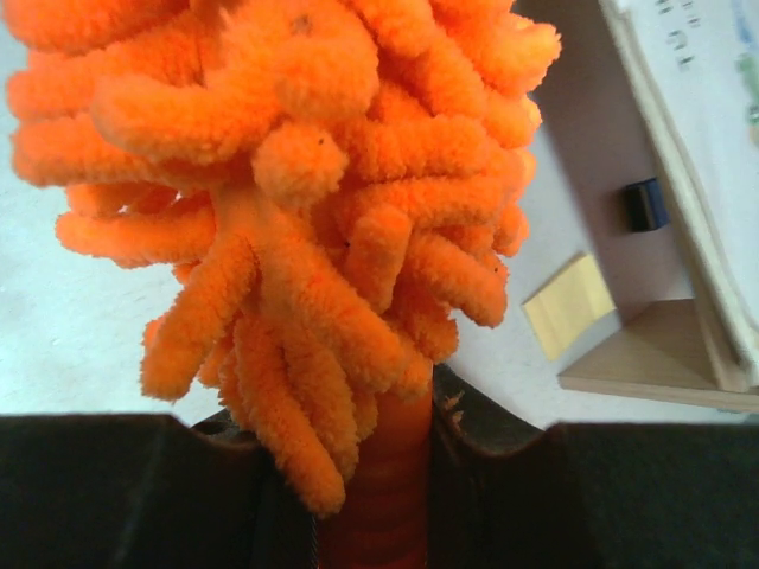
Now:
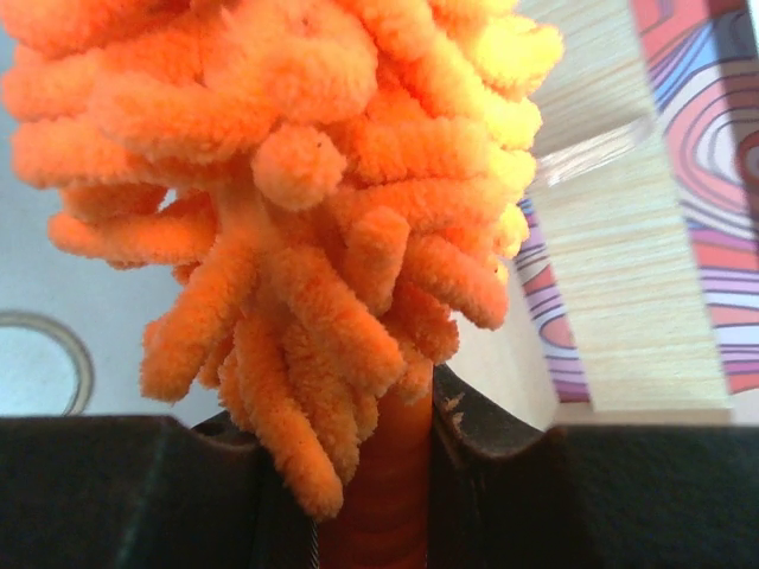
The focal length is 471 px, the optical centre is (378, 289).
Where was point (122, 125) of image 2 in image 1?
moved
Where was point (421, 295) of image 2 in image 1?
moved
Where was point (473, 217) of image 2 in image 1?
moved
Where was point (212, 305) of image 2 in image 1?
moved
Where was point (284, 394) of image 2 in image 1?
on the gripper
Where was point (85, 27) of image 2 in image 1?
moved
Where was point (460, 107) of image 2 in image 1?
moved
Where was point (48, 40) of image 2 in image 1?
moved
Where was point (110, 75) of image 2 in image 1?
moved
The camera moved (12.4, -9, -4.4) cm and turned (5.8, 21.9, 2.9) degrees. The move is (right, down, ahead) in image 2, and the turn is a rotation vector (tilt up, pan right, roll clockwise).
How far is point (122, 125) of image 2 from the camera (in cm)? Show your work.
Match in image 1: it moved, so can't triangulate
Depth by eye ≈ 5.8 cm
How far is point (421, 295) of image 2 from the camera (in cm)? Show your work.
Match in image 1: it moved, so can't triangulate
Depth by eye ≈ 8.2 cm
